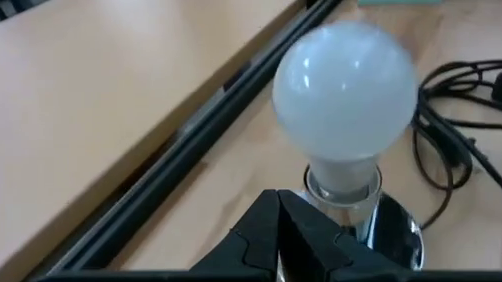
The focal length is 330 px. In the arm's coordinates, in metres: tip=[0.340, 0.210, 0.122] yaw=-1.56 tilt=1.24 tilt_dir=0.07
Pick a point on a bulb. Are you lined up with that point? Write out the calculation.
Bulb: pixel (346, 82)
Spot straight below the gripper: below the picture
Error right in the picture ≈ 0.029 m
Error up in the picture ≈ 0.030 m
Picture right, in the arm's axes = (cos(yaw), sin(yaw)) = (cos(-1.56), sin(-1.56)) = (0.011, -1.000)
Picture up, in the arm's axes = (-sin(yaw), cos(yaw)) = (1.000, 0.011)
Move = error right × picture right + error up × picture up = 0.029 × (0.011, -1.000) + 0.030 × (1.000, 0.011) = (0.030, -0.029) m
Goal = tip + move = (0.340, 0.210) + (0.030, -0.029) = (0.370, 0.181) m
Distance to move = √(0.030² + (-0.029)²) = 0.042 m
Lined up (within 0.02 m)? 0.042 ≥ 0.02, so no
